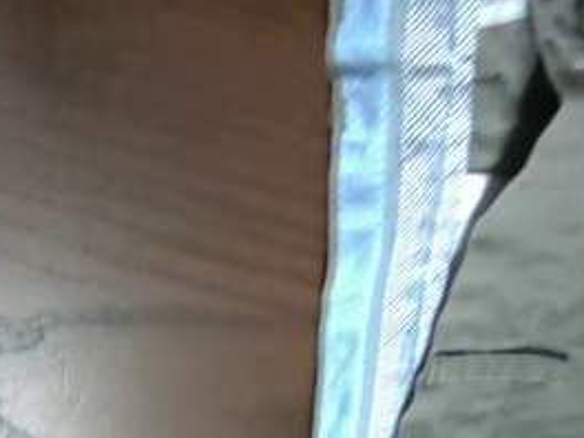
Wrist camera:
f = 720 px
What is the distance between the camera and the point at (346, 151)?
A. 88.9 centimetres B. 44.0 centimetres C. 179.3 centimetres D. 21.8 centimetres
D.

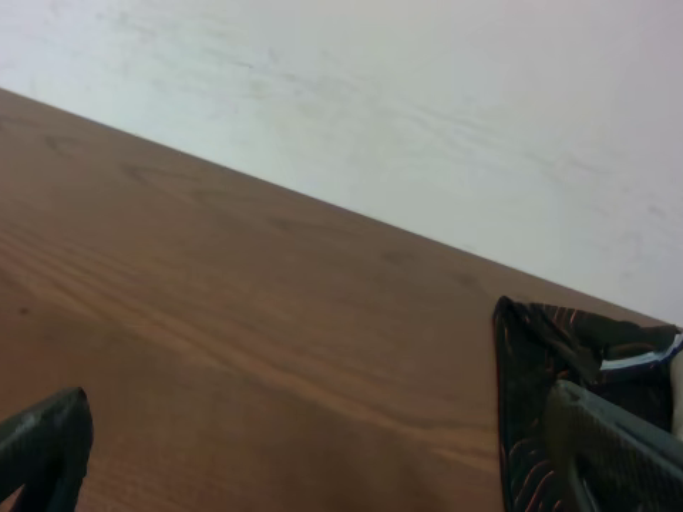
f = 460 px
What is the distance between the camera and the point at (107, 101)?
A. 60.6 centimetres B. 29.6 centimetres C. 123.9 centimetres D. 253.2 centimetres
A.

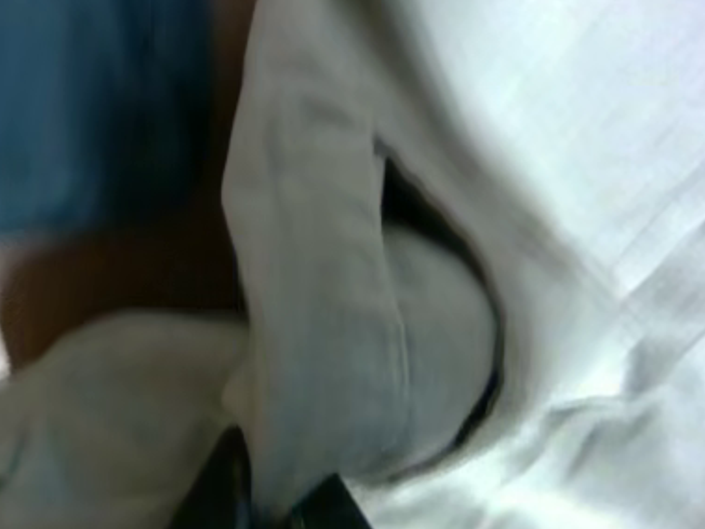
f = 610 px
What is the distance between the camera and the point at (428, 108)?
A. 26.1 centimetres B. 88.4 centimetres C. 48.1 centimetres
A.

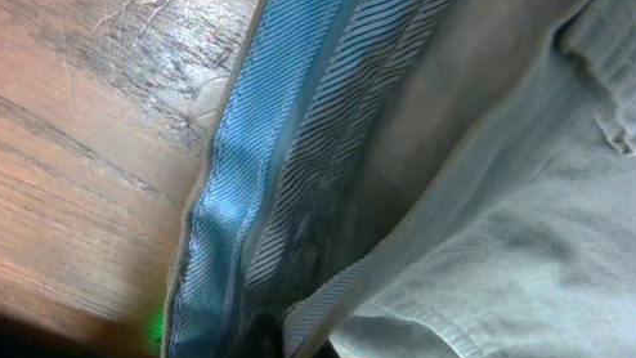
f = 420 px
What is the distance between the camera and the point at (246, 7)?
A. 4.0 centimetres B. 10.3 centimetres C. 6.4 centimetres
B.

